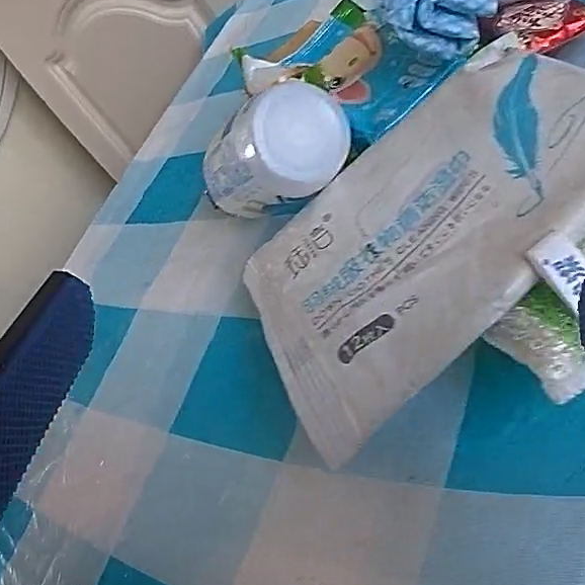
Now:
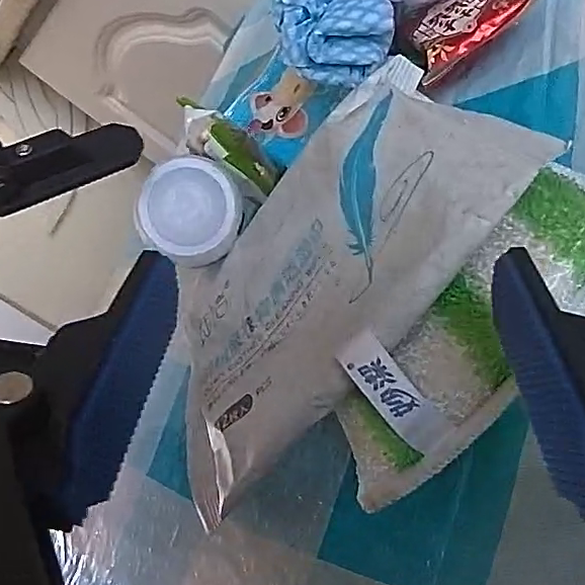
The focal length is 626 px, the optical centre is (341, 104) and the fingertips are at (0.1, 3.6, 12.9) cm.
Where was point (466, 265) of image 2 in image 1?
out of view
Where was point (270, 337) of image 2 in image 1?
[405, 259]
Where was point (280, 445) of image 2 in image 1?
[445, 353]
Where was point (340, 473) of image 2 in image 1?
[462, 400]
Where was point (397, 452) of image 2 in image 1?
[575, 348]
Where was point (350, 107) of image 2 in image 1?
[483, 62]
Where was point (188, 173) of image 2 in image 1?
[305, 100]
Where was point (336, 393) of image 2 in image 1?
[515, 294]
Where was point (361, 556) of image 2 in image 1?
[510, 475]
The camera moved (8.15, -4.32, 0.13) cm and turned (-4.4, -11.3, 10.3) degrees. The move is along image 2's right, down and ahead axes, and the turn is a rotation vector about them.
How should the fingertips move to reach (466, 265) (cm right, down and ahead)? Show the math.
In image 1: out of view, so can't triangulate
Estimated depth ≈ 14.4 cm
Right of the camera ≈ 3.0 cm
Down from the camera ≈ 3.9 cm
Offset = (right, down, depth) - fingertips = (3.0, 3.9, 14.4) - (0.1, 3.6, 12.9) = (2.9, 0.3, 1.5) cm
Between the fingers? maybe
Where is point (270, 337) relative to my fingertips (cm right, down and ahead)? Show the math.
In image 1: (405, 259)
Lens distortion: large, but it has little effect on this depth
Without the rotation = (405, 259) rotated by (4.4, 11.3, -10.3) degrees = (555, 189)
Shift in x = 555 - 270 = 285 px
Pixels from centre = 555 - 341 = 214 px
Depth = (focal length * move right - pixels from centre * move ahead) / shift = (626 * 8.15 - 214 * 0.13) / 285 = (5101.9 - 27.82) / 285 = 5074.08 / 285 = 17.8 cm
Right of the camera ≈ -2.1 cm
Down from the camera ≈ 7.0 cm
Offset = (right, down, depth) - fingertips = (-2.1, 7.0, 17.8) - (0.1, 3.6, 12.9) = (-2.2, 3.4, 4.9) cm
Between the fingers? no
